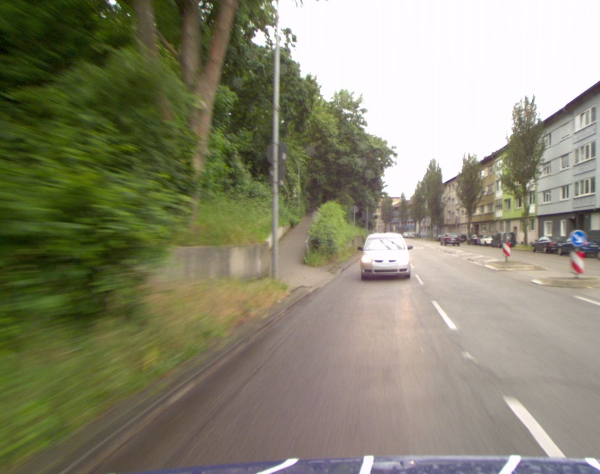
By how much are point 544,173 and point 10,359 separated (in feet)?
159

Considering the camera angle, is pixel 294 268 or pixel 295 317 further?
pixel 294 268

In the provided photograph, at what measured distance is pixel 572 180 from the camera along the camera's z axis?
3595cm

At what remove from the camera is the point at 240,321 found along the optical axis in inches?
292

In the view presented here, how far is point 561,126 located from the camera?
38.5 meters

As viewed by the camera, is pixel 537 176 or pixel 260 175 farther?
pixel 537 176

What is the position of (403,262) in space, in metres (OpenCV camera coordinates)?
(3.72, 0.90, 14.61)

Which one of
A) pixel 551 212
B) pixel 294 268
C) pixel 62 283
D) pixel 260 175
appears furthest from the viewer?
pixel 551 212

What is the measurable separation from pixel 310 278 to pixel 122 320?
34.3ft

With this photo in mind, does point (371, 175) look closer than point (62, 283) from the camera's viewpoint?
No

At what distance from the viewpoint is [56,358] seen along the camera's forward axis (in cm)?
449

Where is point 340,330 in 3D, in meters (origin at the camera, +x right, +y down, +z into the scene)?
(0.78, 1.63, 7.52)

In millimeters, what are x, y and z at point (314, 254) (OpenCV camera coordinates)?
(808, 740, 18642)

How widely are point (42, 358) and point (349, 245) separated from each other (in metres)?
26.0

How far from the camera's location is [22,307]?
13.8 feet

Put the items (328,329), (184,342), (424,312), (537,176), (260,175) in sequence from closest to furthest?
(184,342)
(328,329)
(424,312)
(260,175)
(537,176)

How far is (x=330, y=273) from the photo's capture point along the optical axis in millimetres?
16800

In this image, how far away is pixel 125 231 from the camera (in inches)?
205

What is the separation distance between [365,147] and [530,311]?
33.1 metres

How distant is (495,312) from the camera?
807cm

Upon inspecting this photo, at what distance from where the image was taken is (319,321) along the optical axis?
846cm

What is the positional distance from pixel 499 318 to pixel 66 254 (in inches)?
265

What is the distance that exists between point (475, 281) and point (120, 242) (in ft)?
35.5
